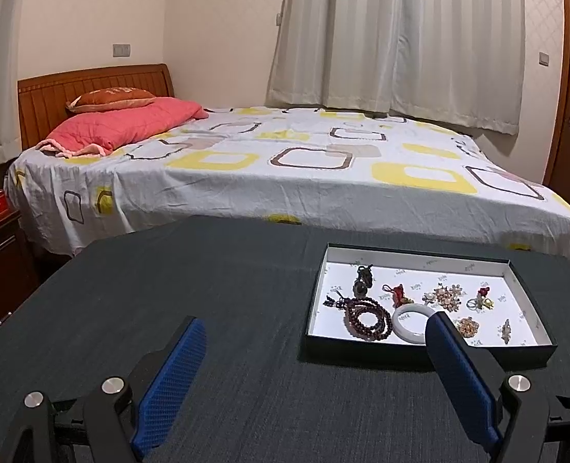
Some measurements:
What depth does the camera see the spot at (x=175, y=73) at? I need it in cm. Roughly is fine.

Close to 209 cm.

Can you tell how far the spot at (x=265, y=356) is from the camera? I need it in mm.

Approximately 350 mm.

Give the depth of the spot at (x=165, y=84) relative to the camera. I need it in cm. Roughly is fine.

209 cm or so.

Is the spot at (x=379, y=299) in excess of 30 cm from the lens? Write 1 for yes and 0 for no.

1

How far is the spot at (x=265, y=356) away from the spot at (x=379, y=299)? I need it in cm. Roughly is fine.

Roughly 19 cm.

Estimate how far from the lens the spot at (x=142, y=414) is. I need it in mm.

65 mm from the camera.

